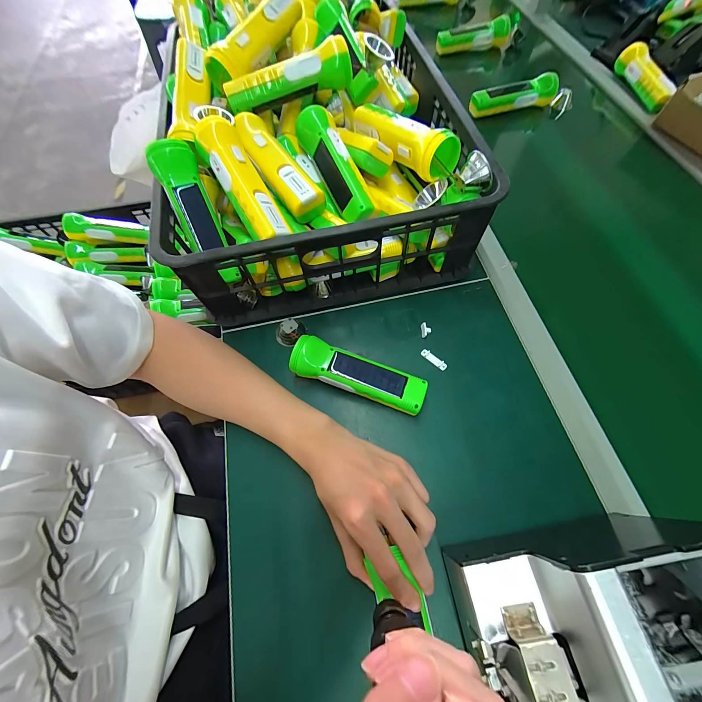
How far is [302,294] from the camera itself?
438mm

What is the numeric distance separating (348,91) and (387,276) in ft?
0.917

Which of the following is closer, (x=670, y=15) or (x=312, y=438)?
(x=312, y=438)

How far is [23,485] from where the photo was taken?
0.228 metres

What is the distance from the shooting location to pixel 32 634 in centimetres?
21.5

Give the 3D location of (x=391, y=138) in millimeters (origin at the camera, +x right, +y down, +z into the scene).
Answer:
(52, -275, 394)

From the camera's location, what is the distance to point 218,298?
1.283 ft

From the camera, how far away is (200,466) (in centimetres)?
41.3

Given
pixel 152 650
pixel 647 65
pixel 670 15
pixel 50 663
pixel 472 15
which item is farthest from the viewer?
pixel 472 15

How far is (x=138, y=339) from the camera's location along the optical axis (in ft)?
1.039

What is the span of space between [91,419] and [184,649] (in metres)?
0.269

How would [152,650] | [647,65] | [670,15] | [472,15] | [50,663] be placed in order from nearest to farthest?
[50,663] → [152,650] → [647,65] → [670,15] → [472,15]

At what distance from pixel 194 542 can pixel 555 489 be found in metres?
0.414

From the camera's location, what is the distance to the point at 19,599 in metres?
0.227

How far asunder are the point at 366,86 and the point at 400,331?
35.3 centimetres

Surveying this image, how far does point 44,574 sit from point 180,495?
133 millimetres

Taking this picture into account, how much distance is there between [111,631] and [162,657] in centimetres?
5.9

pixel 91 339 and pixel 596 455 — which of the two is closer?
pixel 91 339

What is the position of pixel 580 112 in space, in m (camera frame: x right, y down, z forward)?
(0.818, -0.850, 1.084)

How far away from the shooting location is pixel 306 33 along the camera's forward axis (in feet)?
1.528

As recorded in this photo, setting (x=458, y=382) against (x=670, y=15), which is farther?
(x=670, y=15)

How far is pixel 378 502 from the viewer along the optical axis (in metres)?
0.258

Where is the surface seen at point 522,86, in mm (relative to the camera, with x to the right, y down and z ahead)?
(363, -557, 642)
